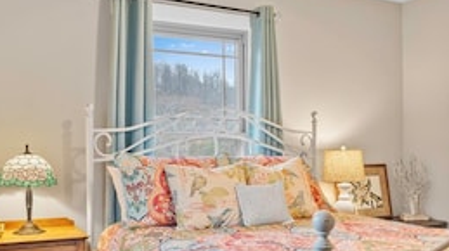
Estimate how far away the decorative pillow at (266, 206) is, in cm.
305.9
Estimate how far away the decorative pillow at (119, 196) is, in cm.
313.6
